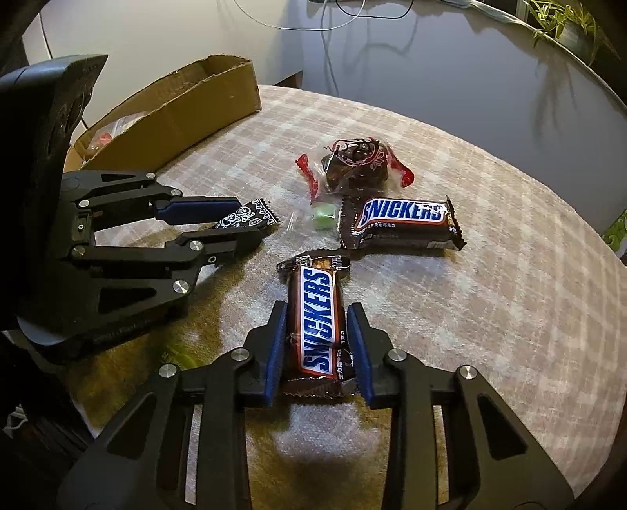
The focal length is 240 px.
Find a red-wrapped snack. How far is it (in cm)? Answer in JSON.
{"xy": [357, 167], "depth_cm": 14.8}
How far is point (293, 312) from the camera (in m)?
0.111
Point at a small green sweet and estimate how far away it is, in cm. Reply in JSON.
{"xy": [325, 213], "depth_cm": 14.9}
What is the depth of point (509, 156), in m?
0.462
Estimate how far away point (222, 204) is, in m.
0.152
